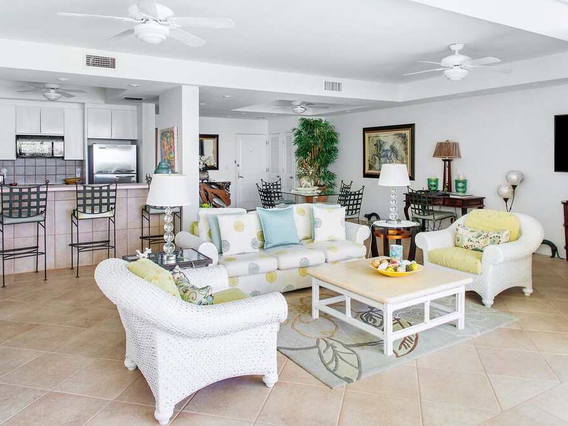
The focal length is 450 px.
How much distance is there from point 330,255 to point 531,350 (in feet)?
6.55

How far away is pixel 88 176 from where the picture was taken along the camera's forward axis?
26.0ft

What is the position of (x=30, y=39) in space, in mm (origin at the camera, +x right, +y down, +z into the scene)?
(-2659, -1815, 4662)

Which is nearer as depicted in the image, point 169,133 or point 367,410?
point 367,410

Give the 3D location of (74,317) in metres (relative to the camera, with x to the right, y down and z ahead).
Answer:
(-1.80, 0.89, 3.83)

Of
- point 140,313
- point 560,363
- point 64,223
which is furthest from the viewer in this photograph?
point 64,223

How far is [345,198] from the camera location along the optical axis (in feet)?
24.1

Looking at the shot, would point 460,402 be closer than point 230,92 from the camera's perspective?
Yes

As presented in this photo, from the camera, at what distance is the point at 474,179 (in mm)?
7251

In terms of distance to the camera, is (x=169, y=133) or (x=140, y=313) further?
(x=169, y=133)

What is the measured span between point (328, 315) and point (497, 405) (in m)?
1.61

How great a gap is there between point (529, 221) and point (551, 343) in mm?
1505

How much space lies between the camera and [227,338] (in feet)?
8.10

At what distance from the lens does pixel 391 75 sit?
6.73 meters

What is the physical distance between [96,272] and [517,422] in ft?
7.72

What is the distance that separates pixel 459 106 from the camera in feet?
24.2

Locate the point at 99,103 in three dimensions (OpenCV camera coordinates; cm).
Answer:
(-323, -192, 781)

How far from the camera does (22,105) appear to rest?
7.57 metres

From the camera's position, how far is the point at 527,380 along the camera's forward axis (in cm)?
280

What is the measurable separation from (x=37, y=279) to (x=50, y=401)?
9.67 feet

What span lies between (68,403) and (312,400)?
1.36 metres

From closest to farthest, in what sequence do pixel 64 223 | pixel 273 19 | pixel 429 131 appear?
1. pixel 273 19
2. pixel 64 223
3. pixel 429 131

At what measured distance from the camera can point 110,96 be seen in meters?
7.27
